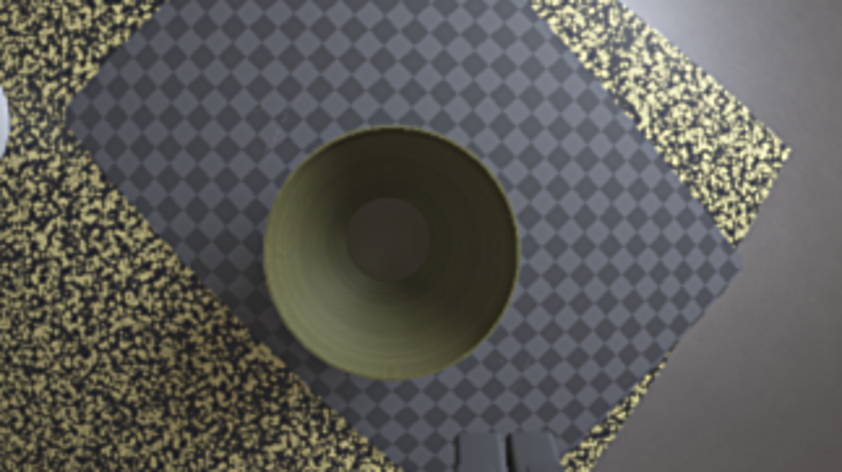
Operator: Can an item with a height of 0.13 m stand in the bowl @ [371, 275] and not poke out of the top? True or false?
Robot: false
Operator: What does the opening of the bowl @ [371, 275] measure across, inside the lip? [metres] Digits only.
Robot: 0.13
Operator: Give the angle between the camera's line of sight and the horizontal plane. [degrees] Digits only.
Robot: 82
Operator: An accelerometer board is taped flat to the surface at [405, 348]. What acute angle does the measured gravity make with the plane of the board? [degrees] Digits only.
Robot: 27
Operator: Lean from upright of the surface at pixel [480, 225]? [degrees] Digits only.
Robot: 29
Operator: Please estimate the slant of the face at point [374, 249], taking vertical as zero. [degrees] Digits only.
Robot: 90
